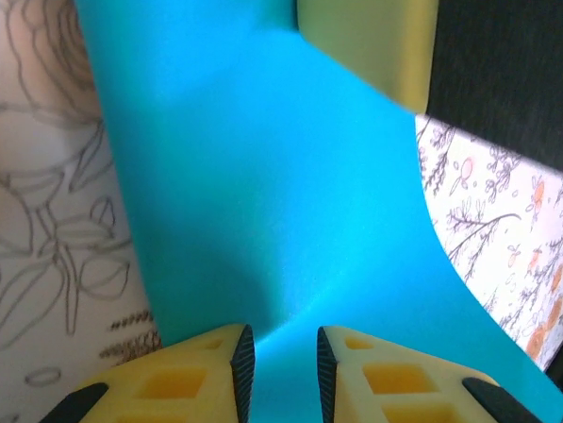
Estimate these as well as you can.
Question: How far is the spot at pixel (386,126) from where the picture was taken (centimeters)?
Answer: About 11 cm from the camera.

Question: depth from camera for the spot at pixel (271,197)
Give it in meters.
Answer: Depth: 0.09 m.

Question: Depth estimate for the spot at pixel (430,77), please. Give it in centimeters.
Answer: Somewhere near 6 cm.

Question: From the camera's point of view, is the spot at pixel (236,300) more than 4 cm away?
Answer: Yes

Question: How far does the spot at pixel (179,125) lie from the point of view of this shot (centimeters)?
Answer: About 7 cm from the camera.

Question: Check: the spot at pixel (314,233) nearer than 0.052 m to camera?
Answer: No

